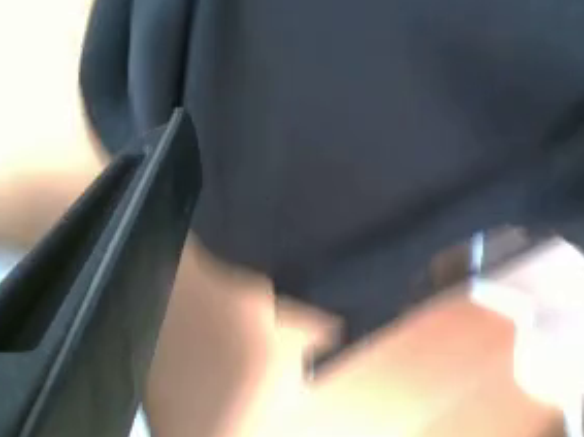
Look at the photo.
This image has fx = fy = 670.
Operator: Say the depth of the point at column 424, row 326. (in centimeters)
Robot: 132.3
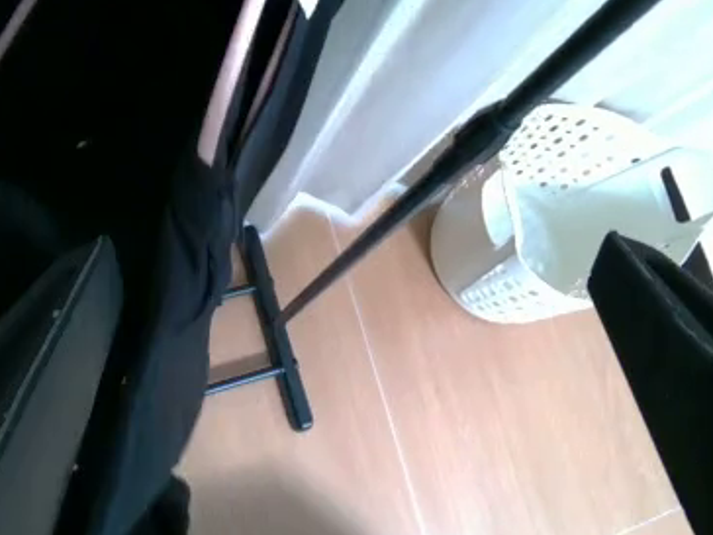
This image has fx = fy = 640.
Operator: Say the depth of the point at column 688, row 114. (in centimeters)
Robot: 124.7
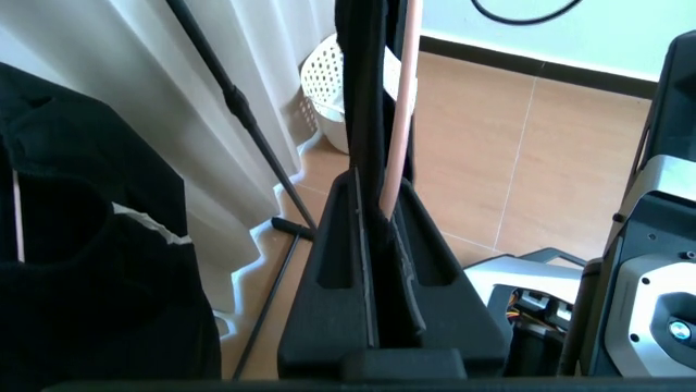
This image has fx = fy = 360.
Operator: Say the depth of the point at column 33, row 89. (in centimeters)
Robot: 41.1
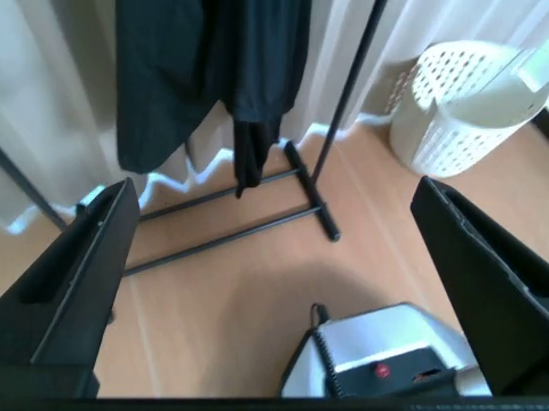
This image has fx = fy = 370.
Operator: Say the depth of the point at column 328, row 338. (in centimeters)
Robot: 88.3
